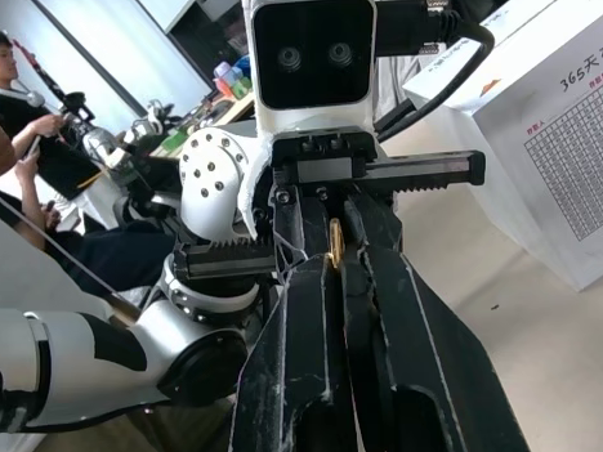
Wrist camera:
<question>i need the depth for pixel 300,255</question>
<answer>5.5 inches</answer>
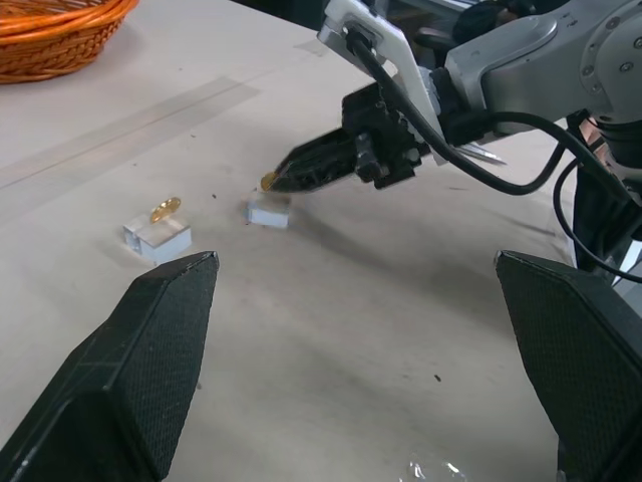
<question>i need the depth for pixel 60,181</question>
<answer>11.4 inches</answer>
